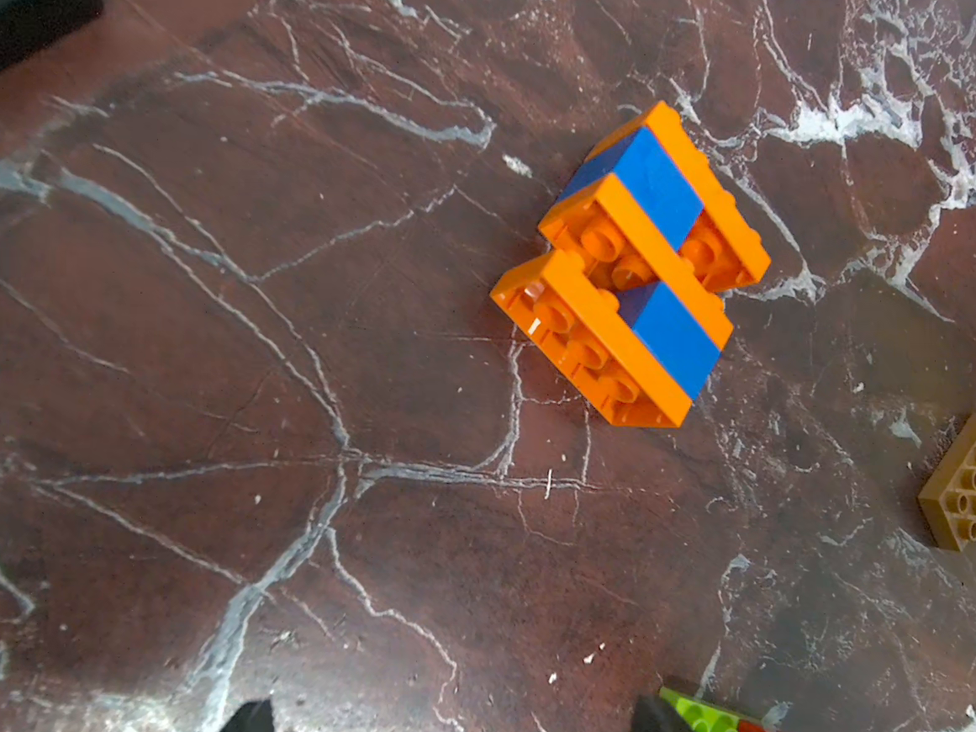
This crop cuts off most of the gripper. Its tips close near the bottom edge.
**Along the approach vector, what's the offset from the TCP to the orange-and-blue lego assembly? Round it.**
10 centimetres.

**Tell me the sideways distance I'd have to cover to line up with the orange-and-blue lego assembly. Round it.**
Right: 5 centimetres.

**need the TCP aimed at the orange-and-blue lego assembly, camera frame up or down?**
Up.

